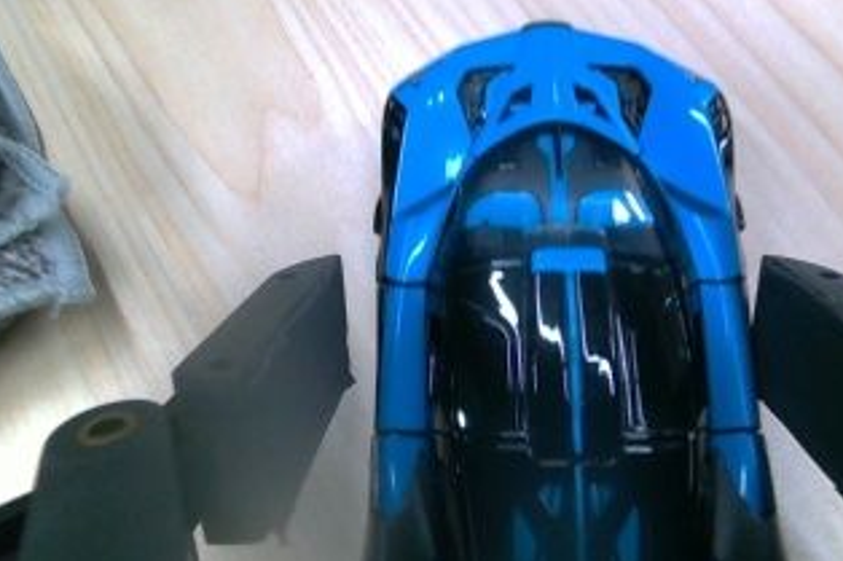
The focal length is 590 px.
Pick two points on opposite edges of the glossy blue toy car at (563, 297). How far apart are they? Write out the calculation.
True size ≈ 5.0 cm
Edge pixels: (379, 297), (745, 297)
Apparent size = 745 - 379 = 366 px
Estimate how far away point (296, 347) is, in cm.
7.4
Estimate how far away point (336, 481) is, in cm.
11.3
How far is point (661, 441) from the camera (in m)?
0.074
